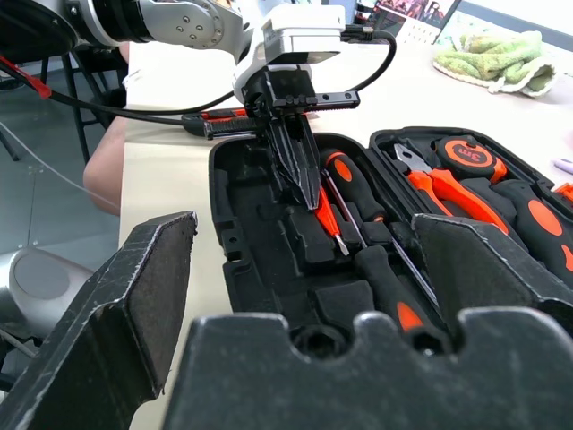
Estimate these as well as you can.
- distance camera to point column 277, row 113 (cm): 26.0
- distance camera to point column 309, row 262 (cm): 22.6
- distance camera to point column 397, row 270 (cm): 23.5
- distance camera to point column 353, row 283 (cm): 21.1
- distance camera to point column 462, row 55 (cm): 56.3
- distance camera to point column 130, row 186 (cm): 28.6
